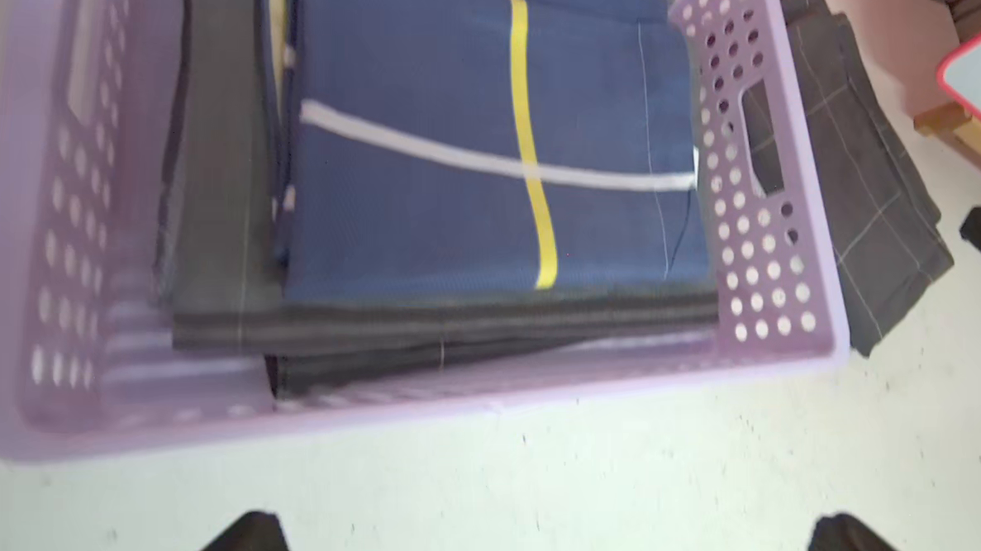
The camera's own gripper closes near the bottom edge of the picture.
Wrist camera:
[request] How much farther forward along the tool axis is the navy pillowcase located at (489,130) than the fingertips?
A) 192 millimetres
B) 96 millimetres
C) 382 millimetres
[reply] A)
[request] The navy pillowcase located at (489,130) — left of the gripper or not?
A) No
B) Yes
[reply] B)
